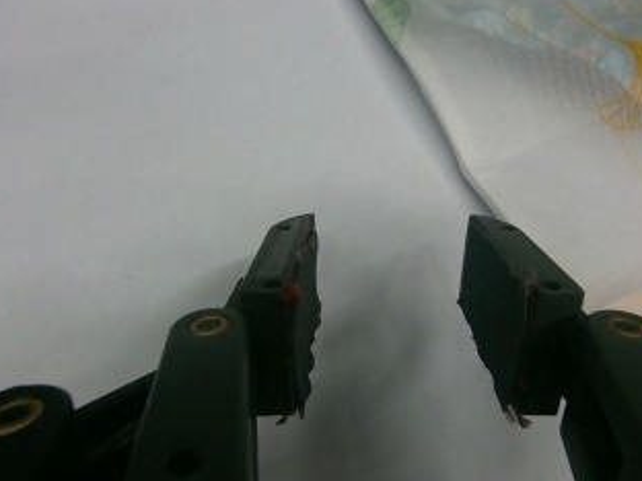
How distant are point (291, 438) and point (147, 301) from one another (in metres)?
0.054

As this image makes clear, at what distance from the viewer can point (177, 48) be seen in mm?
170

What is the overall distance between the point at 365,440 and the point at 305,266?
52 mm

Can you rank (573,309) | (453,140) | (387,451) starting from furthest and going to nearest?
(453,140), (387,451), (573,309)

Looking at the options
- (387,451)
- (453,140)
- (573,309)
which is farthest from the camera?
(453,140)

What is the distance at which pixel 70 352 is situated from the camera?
0.403ft

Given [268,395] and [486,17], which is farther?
[486,17]

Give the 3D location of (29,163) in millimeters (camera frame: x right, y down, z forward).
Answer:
(-95, -25, 152)

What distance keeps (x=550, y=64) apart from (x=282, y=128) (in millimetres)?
107

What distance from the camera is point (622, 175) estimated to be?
14.6 centimetres

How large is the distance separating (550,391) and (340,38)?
0.147m

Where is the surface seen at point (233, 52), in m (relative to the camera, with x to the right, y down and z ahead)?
(-0.032, -0.071, 0.169)

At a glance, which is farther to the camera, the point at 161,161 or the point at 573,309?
the point at 161,161

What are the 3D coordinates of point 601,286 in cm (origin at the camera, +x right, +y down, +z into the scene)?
(8.4, 1.4, 12.8)

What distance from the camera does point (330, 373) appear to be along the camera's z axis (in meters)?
0.120

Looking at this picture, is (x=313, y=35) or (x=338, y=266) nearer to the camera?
(x=338, y=266)

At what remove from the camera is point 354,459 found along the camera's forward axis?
10.9cm

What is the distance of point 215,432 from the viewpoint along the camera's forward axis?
5.3 centimetres

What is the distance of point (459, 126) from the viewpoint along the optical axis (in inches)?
5.90

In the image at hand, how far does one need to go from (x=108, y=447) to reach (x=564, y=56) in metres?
0.190

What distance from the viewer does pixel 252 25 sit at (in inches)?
6.90

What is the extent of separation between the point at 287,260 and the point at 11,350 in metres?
0.091

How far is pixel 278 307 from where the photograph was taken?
75 mm
